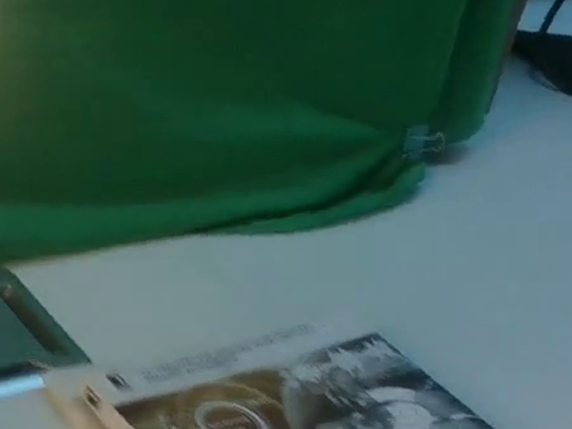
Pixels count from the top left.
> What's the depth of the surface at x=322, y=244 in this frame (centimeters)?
82.0cm
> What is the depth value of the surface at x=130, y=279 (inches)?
28.6in
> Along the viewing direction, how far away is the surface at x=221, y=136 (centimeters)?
76.9cm
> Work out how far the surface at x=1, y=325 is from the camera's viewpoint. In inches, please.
25.6in
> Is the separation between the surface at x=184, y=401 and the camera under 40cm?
No
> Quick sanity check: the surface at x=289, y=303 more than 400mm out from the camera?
Yes
